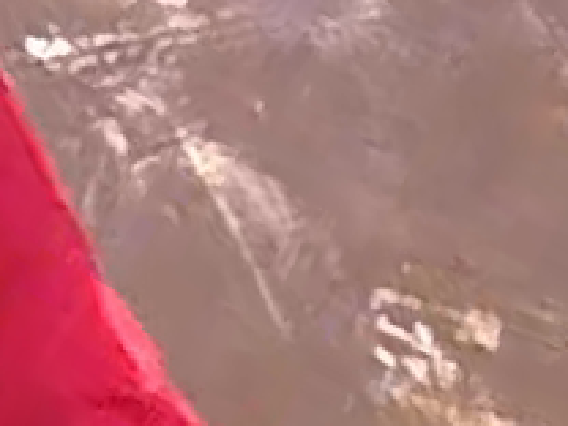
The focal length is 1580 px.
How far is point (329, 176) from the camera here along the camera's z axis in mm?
705

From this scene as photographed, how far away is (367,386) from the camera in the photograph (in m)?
0.628

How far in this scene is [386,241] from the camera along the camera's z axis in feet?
2.224

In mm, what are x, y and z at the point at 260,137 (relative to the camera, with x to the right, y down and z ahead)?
(-10, -34, 720)

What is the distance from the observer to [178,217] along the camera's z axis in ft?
2.240

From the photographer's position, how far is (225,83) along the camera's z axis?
0.744 metres

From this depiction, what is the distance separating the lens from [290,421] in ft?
2.023

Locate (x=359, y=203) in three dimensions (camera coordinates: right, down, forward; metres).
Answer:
(0.033, -0.004, 0.694)

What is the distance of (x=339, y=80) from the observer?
0.752 meters

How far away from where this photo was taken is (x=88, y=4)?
769mm

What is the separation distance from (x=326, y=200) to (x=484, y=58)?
0.123m

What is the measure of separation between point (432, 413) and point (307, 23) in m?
0.236

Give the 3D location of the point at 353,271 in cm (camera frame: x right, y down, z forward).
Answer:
(2.9, 2.5, 66.7)

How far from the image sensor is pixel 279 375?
63.1 centimetres
